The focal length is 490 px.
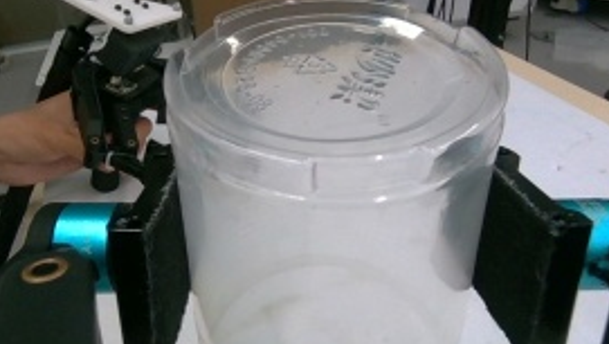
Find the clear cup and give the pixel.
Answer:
[335, 221]

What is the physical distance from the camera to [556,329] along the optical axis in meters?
0.080

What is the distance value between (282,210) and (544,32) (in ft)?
8.715

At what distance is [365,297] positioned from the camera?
0.260 feet

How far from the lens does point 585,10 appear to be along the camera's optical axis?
257.1 cm

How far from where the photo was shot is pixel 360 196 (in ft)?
0.224

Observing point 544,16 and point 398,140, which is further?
point 544,16

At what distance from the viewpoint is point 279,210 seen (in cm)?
7.0

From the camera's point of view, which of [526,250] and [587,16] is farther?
[587,16]

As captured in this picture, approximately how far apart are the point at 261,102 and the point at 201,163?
0.013 metres

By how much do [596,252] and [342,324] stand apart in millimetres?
41

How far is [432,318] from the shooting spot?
0.087 m

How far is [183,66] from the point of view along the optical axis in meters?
0.082

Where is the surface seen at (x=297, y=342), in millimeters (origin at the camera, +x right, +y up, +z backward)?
(-1, -29, -83)

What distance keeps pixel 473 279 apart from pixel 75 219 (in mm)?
74

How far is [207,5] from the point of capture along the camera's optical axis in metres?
1.821

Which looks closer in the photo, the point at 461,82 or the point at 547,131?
the point at 461,82

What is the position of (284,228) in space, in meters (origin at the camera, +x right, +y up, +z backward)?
(-0.003, -0.008, -0.072)
